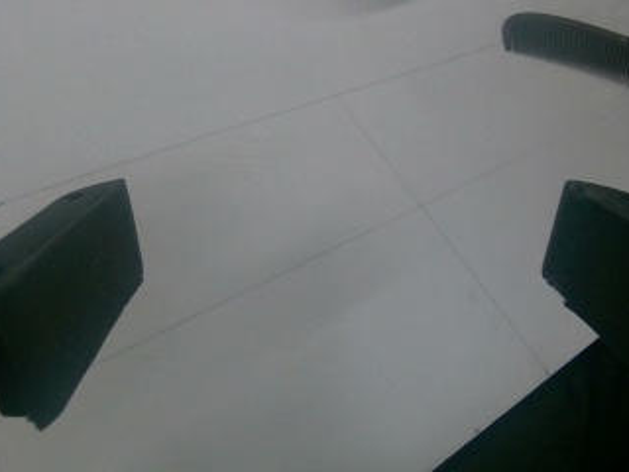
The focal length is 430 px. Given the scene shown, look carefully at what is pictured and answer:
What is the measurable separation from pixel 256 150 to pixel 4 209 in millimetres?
126

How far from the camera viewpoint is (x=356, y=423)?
0.601 feet

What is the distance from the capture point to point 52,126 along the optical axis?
0.743 feet

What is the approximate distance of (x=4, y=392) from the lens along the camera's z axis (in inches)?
2.36

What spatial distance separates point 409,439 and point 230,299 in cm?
10.0

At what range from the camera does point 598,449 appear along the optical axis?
19.4cm

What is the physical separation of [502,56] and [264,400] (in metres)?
0.301

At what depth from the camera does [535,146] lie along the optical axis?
284 millimetres

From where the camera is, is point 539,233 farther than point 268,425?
Yes

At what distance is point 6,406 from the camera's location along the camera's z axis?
61mm

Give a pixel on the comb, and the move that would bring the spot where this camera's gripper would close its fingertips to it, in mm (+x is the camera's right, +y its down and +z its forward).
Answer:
(572, 44), offset (205, -151, 236)

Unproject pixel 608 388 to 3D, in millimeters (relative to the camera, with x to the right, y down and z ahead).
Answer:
(145, 75, 208)

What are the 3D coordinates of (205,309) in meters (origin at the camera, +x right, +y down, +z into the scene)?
(-0.050, 0.034, 0.195)

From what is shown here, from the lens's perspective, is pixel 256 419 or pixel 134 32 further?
pixel 134 32

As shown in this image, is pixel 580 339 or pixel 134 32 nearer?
pixel 580 339

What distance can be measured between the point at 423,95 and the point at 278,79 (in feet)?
0.324

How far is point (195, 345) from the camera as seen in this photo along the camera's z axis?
0.187 m

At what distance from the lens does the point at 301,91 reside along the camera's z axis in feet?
0.889
